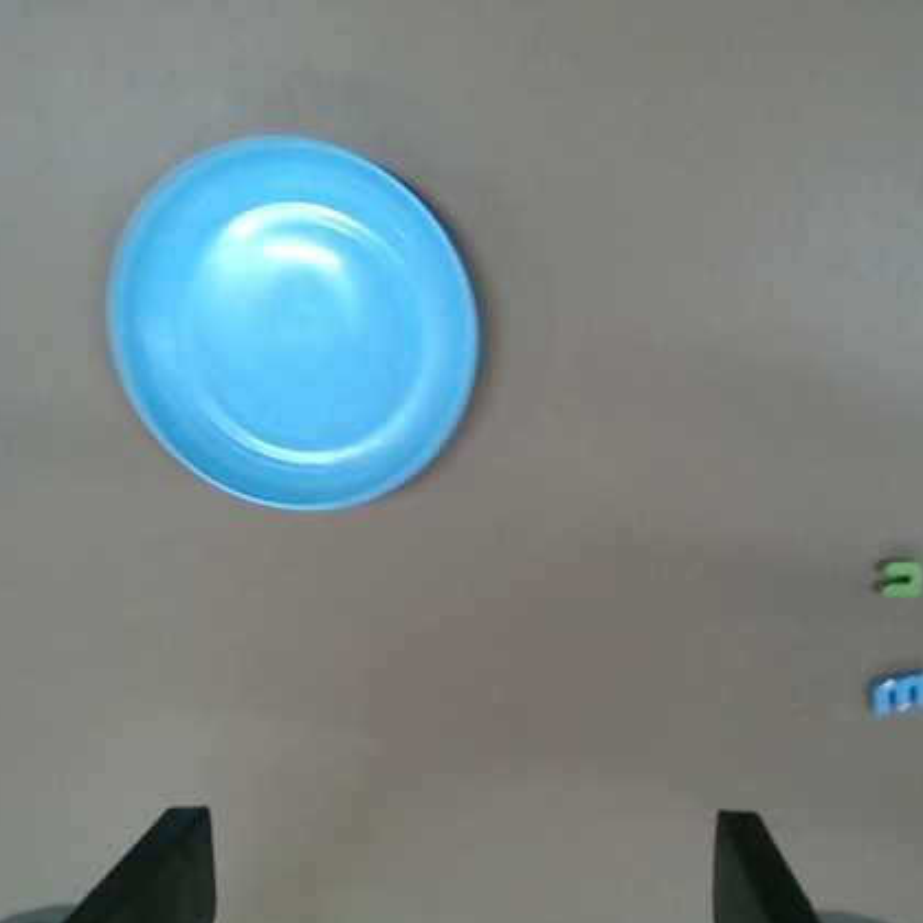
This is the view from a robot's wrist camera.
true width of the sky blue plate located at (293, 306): 0.200 metres
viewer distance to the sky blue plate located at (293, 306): 0.482 metres
